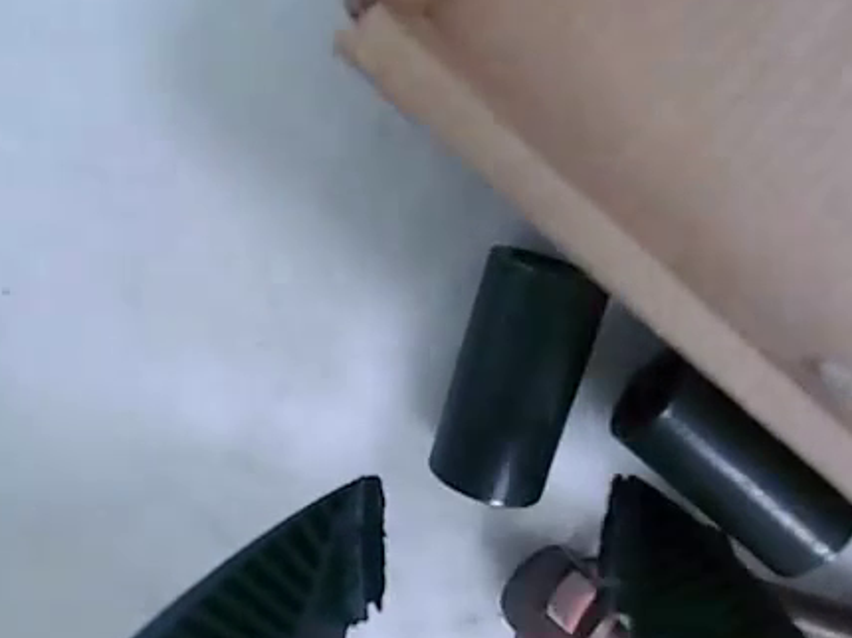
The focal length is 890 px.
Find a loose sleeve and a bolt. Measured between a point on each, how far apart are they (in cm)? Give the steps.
Loose sleeve: pixel (520, 373), depth ≈ 13.8 cm
Bolt: pixel (553, 611), depth ≈ 15.1 cm
Difference in the image plane ≈ 4.1 cm
Depth difference = 15.1 - 13.8 = 1.3 cm
Distance = √(difference in the image plane² + depth difference²) = √(4.1² + 1.3²) = 4.3 cm
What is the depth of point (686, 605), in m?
0.100
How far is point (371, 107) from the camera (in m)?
0.148
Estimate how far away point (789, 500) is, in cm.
13.8
